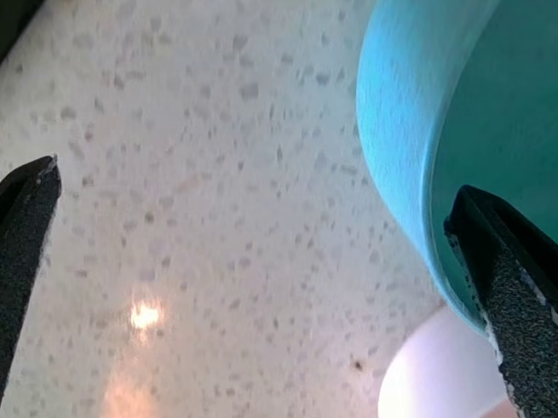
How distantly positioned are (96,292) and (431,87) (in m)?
0.102

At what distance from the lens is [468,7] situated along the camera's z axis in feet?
0.296

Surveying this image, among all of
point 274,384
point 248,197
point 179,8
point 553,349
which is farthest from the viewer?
point 274,384

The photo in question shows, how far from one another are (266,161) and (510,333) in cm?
6.9

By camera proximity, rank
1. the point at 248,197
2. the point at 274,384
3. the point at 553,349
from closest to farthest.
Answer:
the point at 553,349, the point at 248,197, the point at 274,384

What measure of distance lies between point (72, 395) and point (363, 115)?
4.72 inches

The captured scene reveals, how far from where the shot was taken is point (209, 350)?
0.556ft

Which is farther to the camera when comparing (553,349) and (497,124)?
(497,124)

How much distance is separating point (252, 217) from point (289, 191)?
0.47 inches

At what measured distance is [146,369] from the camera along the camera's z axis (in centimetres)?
16.7

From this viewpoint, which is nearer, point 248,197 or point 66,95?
point 66,95

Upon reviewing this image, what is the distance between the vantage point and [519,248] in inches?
3.87

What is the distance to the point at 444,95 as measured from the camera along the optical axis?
0.295 feet

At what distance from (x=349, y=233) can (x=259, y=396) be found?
0.067m

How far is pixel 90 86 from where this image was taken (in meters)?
0.120

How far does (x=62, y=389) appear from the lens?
16.2cm

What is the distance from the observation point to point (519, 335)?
0.097m

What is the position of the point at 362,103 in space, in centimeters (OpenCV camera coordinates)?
(1.8, -2.4, 13.0)

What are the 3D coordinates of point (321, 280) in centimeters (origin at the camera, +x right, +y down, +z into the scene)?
(1.2, 2.1, 16.8)

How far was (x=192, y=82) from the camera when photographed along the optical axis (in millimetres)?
126

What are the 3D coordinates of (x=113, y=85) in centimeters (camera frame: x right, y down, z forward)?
(-3.8, -2.8, 12.1)

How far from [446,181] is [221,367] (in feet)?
0.288

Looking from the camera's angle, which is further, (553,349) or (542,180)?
(542,180)
